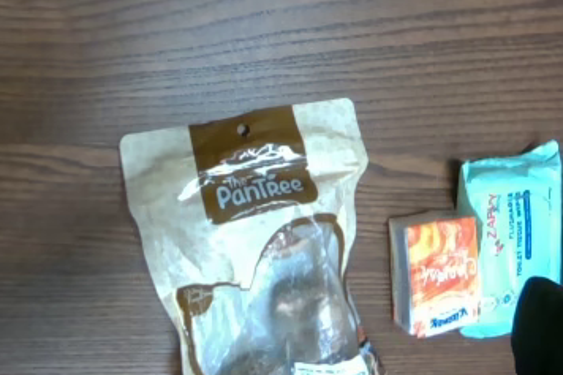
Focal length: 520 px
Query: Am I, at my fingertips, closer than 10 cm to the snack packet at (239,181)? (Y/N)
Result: N.
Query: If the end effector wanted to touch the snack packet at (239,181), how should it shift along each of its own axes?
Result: Right 0.5 cm, down 9.5 cm, forward 19.2 cm.
